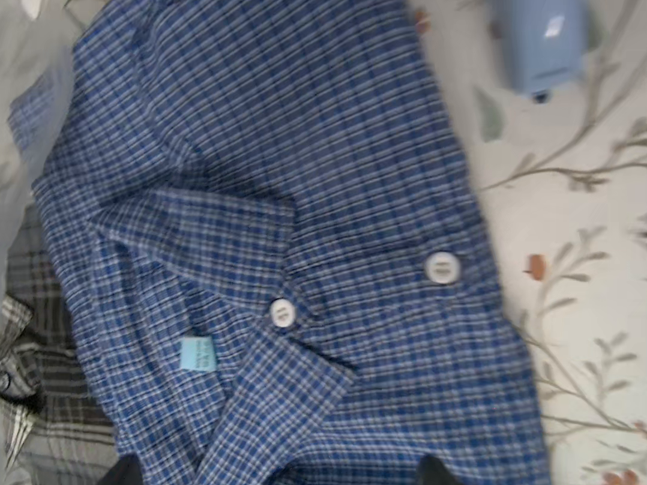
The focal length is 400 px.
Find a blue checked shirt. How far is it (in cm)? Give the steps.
Pixel: (258, 171)
Edge pixels: (78, 350), (481, 220)
Size in the image = sqrt((481 - 78)^2 + (350 - 220)^2) = 423 px
True size ≈ 23.0 cm
Depth = focal length * true size / size in the image = 400 * 23.0 / 423 = 21.7 cm
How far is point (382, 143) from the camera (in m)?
0.18
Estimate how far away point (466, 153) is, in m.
0.19
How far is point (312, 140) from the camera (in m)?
0.19
